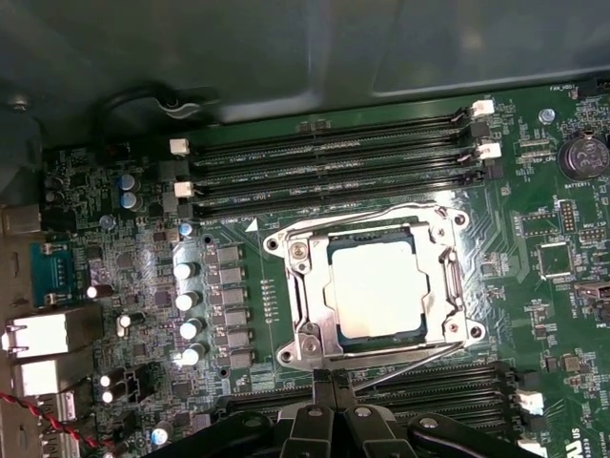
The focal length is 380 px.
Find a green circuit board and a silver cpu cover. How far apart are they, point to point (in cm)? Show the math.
Green circuit board: pixel (535, 240), depth ~ 18.7 cm
Silver cpu cover: pixel (376, 274), depth ~ 17.9 cm
Gap across the image ~ 8.3 cm
Depth gap = 18.7 - 17.9 = 0.8 cm
Straight-line distance = sqrt(gap across the image**2 + depth gap**2) = sqrt(8.3**2 + 0.8**2) = 8.3 cm
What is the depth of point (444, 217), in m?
0.185
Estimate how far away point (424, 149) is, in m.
0.187
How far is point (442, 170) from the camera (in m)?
0.187
